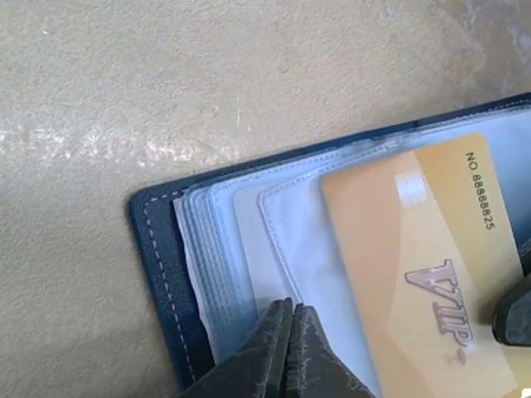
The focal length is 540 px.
If the goal is to get the gold credit card at pixel (417, 216) nearer the photo's vertical midline, should I tap its right or left side?
right

In a right-to-left scan of the image, is the card holder at pixel (152, 212) met before or after the midpoint?
after

Once the photo is flipped top to bottom, which side of the frame holds the card holder at pixel (152, 212), left or right?
left

